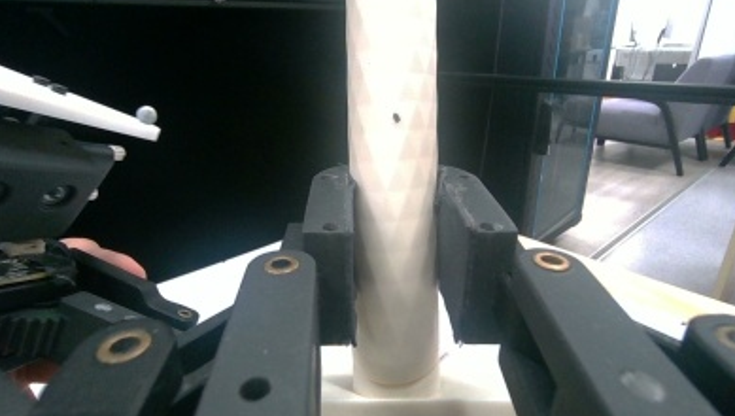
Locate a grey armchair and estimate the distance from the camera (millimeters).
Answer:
[660,112], 2815 millimeters

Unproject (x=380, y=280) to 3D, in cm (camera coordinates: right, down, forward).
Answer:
(0.3, 1.6, 9.3)

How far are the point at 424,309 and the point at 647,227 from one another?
2.54 meters

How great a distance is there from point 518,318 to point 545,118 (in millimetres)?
1592

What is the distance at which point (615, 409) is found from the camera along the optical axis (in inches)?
1.82

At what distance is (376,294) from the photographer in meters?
0.09

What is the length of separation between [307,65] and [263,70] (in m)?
0.13

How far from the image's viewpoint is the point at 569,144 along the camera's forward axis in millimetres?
1831

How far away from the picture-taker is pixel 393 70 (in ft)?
0.29

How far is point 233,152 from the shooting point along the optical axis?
100.6cm

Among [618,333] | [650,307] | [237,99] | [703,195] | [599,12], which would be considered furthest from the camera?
[703,195]

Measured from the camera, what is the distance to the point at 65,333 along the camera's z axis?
0.406 ft

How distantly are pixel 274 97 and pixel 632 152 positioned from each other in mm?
3599

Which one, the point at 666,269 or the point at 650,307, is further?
the point at 666,269

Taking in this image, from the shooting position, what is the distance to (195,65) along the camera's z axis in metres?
0.92

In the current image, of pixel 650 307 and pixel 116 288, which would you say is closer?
pixel 116 288

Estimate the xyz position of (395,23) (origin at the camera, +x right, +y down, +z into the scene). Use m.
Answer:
(0.006, -0.040, 0.088)

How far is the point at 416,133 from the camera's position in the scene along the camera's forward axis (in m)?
0.09
